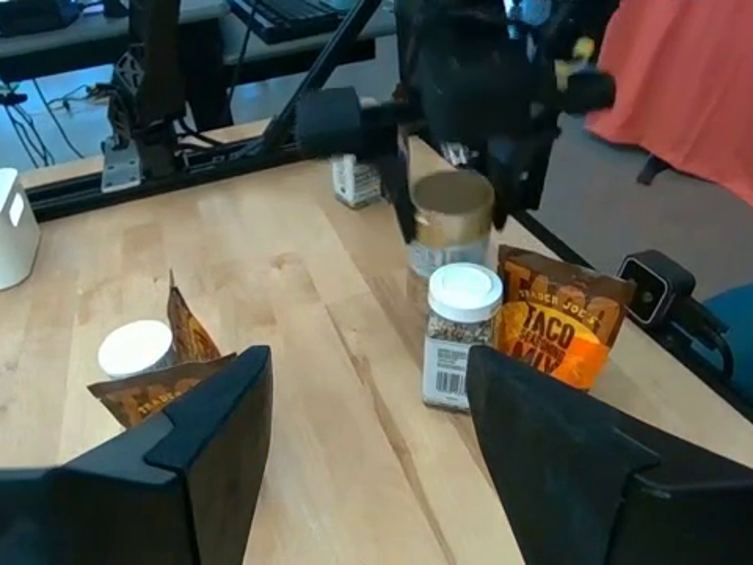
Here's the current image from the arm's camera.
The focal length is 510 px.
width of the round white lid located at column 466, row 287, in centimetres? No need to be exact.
Roughly 4 cm
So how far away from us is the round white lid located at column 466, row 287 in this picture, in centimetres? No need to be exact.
Roughly 31 cm
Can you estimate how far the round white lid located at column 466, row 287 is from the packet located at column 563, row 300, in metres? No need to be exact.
Roughly 0.06 m
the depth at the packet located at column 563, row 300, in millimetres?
Roughly 303 mm
